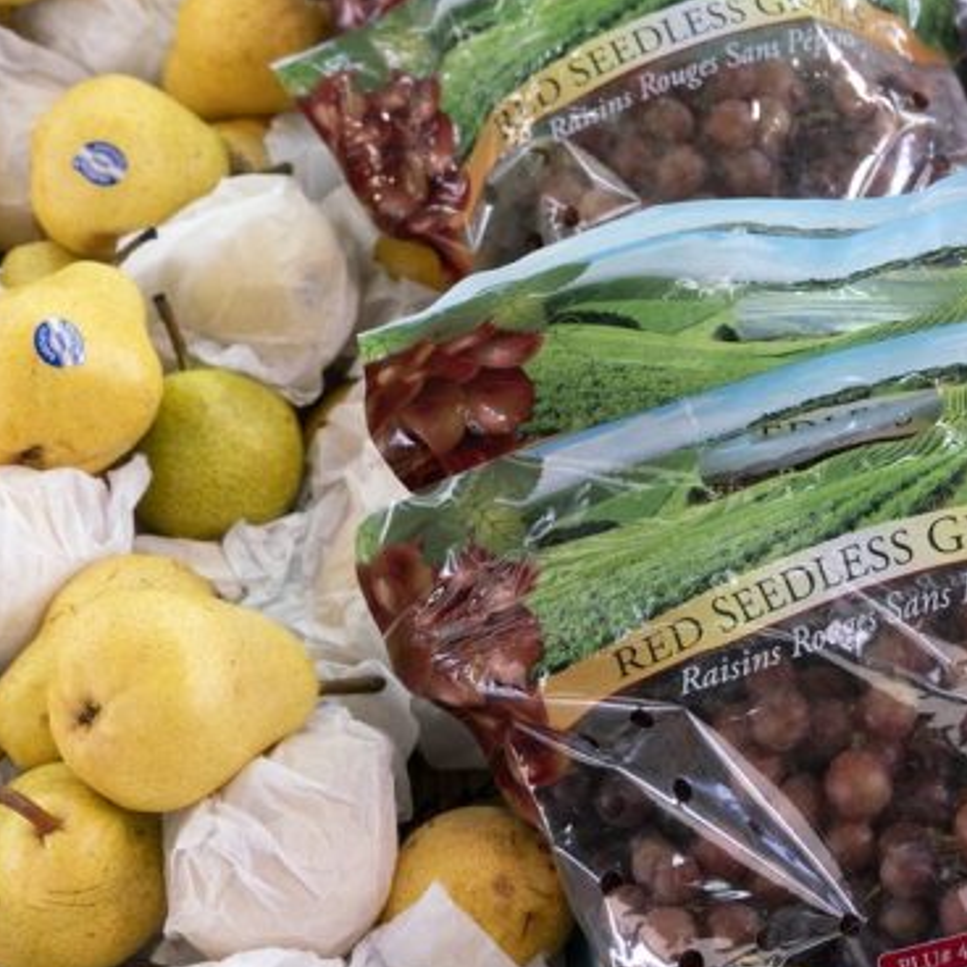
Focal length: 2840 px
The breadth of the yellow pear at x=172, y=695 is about 0.081 metres.
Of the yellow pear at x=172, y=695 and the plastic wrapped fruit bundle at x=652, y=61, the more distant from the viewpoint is the plastic wrapped fruit bundle.
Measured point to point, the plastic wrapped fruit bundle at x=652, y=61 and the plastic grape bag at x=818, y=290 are 0.121 metres apart.
